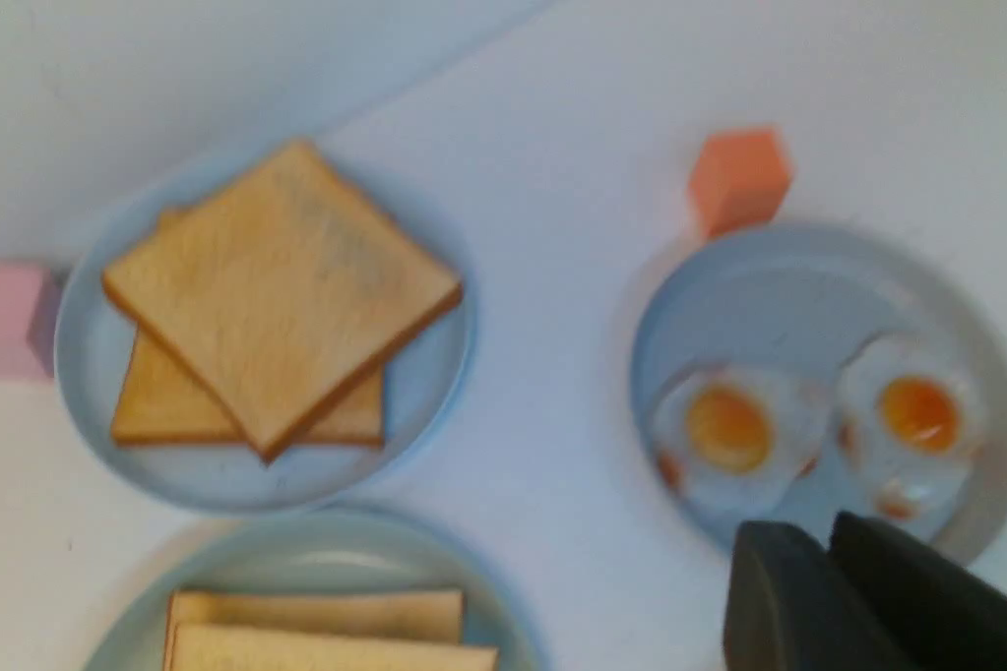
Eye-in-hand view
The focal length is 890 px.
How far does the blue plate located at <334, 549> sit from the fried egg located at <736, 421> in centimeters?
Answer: Roughly 18.9 cm
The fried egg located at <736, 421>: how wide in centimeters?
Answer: Roughly 7.7 cm
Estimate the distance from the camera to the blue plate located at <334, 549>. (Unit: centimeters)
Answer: Roughly 37.3 cm
